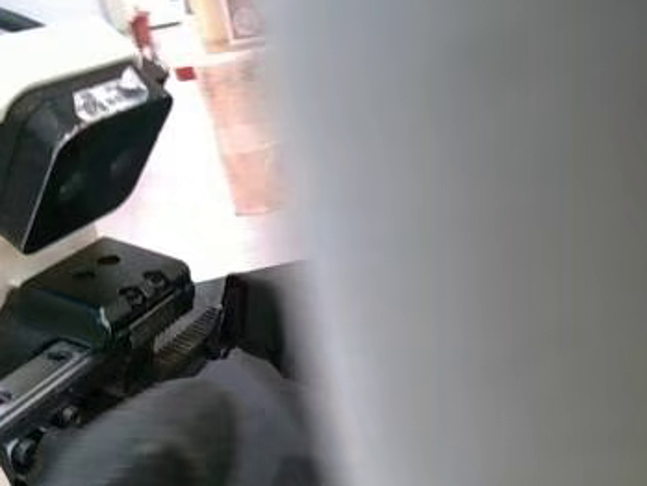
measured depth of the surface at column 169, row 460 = 7.0 cm
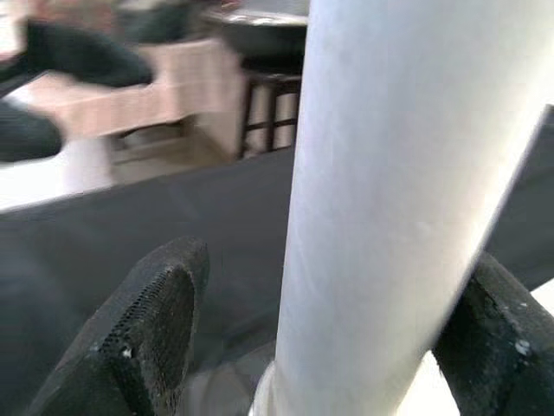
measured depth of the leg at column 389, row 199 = 5.3 cm
